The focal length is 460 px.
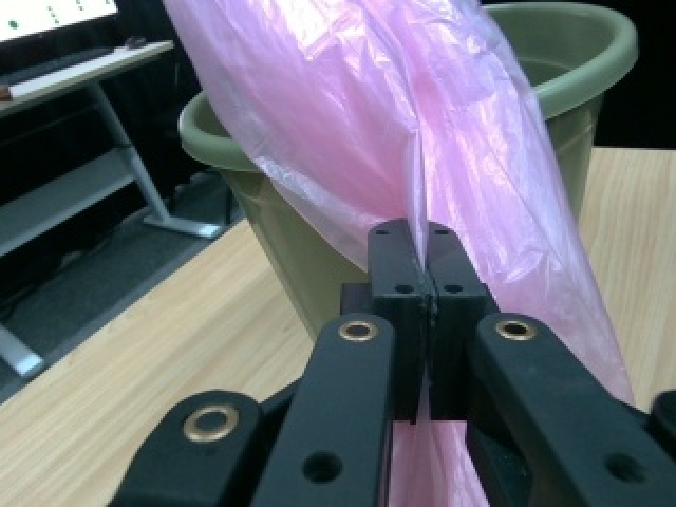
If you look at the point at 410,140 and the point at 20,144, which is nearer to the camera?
the point at 410,140

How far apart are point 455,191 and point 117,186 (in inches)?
82.54

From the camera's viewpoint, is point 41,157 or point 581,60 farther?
point 41,157

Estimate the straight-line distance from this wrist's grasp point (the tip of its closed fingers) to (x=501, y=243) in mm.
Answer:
25

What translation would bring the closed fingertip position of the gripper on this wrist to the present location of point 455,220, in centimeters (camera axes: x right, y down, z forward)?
(1.3, -1.5, 0.8)

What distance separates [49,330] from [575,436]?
1.925 meters

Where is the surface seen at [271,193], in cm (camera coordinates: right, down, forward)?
(-2.6, -2.4, 18.4)

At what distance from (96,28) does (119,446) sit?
199.7cm

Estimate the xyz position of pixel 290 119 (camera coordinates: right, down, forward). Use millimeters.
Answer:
(-13, -38, 130)

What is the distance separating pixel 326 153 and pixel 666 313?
0.293 metres

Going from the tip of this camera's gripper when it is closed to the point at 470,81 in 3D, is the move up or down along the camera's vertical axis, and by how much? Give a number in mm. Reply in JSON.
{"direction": "up", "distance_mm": 57}

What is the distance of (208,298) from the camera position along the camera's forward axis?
1.465ft

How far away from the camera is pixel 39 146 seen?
5.830ft

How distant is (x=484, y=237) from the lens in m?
0.116

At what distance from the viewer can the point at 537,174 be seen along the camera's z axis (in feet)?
0.401

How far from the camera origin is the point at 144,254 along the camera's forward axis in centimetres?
195.0

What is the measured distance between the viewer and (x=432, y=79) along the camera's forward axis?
0.132 m

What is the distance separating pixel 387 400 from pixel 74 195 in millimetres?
2083

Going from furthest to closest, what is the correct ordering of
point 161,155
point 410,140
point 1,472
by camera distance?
1. point 161,155
2. point 1,472
3. point 410,140

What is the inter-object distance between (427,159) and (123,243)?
2.180 m

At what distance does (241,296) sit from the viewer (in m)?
0.436

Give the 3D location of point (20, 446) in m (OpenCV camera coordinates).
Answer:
(-0.230, 0.141, 0.347)

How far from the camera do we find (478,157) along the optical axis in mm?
124

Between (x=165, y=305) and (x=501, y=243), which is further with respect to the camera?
(x=165, y=305)

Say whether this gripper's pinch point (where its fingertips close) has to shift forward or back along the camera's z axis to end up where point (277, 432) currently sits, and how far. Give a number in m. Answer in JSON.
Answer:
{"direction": "back", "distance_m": 0.043}

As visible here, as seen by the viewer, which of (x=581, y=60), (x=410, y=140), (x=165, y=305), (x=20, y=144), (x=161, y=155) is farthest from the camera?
(x=161, y=155)

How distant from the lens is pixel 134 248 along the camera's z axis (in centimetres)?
202.0
